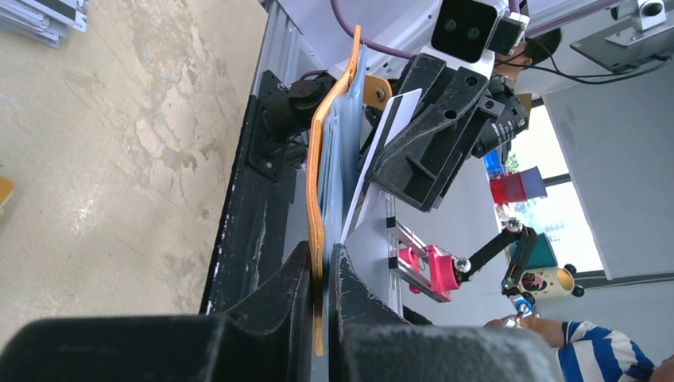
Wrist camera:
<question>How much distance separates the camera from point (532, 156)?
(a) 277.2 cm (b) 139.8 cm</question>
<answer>a</answer>
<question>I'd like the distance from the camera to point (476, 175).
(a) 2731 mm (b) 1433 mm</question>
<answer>a</answer>
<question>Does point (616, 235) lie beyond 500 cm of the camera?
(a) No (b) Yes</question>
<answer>a</answer>
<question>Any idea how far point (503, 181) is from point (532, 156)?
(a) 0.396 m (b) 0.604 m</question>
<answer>a</answer>
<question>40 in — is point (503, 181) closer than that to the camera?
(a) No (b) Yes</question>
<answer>a</answer>
